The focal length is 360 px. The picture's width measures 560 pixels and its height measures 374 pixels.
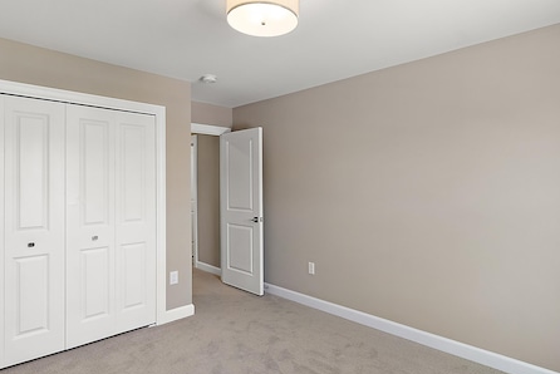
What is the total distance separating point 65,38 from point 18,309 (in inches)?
78.8

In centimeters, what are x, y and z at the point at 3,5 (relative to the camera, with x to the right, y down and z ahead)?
(-163, -107, 222)

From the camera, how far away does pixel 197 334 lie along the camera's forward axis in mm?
3235

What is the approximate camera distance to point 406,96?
3.09 metres

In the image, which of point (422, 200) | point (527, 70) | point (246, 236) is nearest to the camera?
point (527, 70)

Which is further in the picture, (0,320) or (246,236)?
(246,236)

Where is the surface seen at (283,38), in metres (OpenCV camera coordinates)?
(0.03, -1.08, 2.61)

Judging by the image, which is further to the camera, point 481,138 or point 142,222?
point 142,222

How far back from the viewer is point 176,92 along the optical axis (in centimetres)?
363

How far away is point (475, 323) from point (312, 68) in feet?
8.22

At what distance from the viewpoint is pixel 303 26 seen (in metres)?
2.41

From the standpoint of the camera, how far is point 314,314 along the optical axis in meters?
3.69

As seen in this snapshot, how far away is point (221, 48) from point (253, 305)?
263 cm

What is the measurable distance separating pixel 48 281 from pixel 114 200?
785mm

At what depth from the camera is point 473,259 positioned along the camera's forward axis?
268 cm

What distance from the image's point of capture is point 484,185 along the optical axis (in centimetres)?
262

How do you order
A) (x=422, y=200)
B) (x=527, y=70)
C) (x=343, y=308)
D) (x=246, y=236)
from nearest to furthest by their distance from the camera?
(x=527, y=70) < (x=422, y=200) < (x=343, y=308) < (x=246, y=236)

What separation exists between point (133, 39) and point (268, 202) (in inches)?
94.4

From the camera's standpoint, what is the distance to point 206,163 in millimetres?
5590

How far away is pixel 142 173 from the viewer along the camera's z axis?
133 inches

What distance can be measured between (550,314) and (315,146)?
2470 mm

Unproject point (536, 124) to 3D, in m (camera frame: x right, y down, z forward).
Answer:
(1.75, -0.42, 2.36)

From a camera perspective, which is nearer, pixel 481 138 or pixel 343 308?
pixel 481 138
